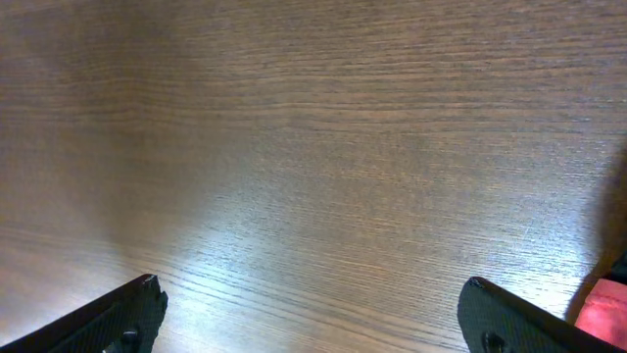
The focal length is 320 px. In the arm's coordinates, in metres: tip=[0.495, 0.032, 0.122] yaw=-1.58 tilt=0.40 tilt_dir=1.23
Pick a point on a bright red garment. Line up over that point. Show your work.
Bright red garment: pixel (606, 306)
Going straight down, the gripper lands at: (384, 173)
Error right in the image ≈ 0.127 m
Error up in the image ≈ -0.057 m
Image right, in the arm's axes = (cos(yaw), sin(yaw)) = (cos(-1.58), sin(-1.58)) = (-0.009, -1.000)
Image up, in the arm's axes = (-sin(yaw), cos(yaw)) = (1.000, -0.009)
Move = error right * image right + error up * image up = 0.127 * (-0.009, -1.000) + (-0.057) * (1.000, -0.009) = (-0.058, -0.126) m
Goal = tip + move = (0.495, 0.032) + (-0.058, -0.126) = (0.437, -0.094) m
Length of the move = sqrt((-0.058)^2 + (-0.126)^2) = 0.139 m
Lined up to begin with (within 0.02 m)? 0.139 >= 0.02, so no
